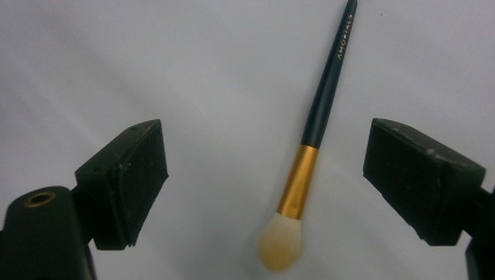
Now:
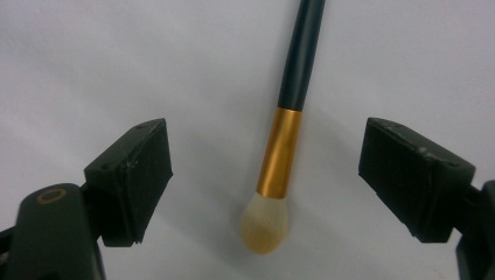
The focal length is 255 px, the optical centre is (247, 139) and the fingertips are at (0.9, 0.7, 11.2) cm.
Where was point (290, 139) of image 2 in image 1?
[309, 170]
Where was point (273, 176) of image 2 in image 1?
[293, 198]
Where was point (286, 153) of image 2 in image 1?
[305, 180]
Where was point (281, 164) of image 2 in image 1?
[300, 189]
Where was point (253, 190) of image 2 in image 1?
[274, 211]
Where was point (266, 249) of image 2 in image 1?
[281, 265]
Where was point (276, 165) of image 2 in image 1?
[295, 189]
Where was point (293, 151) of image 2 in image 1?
[311, 180]
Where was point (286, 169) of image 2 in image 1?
[304, 194]
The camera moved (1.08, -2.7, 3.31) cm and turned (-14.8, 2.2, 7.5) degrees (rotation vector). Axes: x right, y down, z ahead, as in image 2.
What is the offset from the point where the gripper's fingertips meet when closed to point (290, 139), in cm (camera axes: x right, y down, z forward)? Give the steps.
In image 1: (309, 170)
Lens distortion: small
Without the rotation = (309, 170) rotated by (14.8, -2.2, -7.5) degrees = (298, 96)
Parallax in y = 96 − 139 = -43 px
Pixels from centre = 96 − 139 = -43 px
Depth = (focal length × move down − pixels from centre × move ahead) / parallax = (255 × (-2.7) − (-43) × 3.31) / (-43) = (-688.5 − (-142.33)) / (-43) = -546.17 / (-43) = 12.7 cm
Right of the camera = (x − centre x) × depth / focal length = (290 − 247) × 12.7 / 255 = 2.1 cm
Down from the camera = (y − centre y) × depth / focal length = (139 − 139) × 12.7 / 255 = 0.0 cm
Offset = (right, down, depth) − fingertips = (2.1, 0.0, 12.7) − (0.9, 0.7, 11.2) = (1.2, -0.7, 1.5) cm
Is that point where the fingertips would close? no
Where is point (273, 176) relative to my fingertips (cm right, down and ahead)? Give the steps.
In image 1: (293, 198)
Lens distortion: small
Without the rotation = (293, 198) rotated by (14.8, -2.2, -7.5) degrees = (285, 125)
Parallax in y = 125 − 176 = -51 px
Pixels from centre = 125 − 139 = -14 px
Depth = (focal length × move down − pixels from centre × move ahead) / parallax = (255 × (-2.7) − (-14) × 3.31) / (-51) = (-688.5 − (-46.34)) / (-51) = -642.16 / (-51) = 12.6 cm
Right of the camera = (x − centre x) × depth / focal length = (273 − 247) × 12.6 / 255 = 1.3 cm
Down from the camera = (y − centre y) × depth / focal length = (176 − 139) × 12.6 / 255 = 1.8 cm
Offset = (right, down, depth) − fingertips = (1.3, 1.8, 12.6) − (0.9, 0.7, 11.2) = (0.4, 1.1, 1.4) cm
Is that point where the fingertips would close? maybe
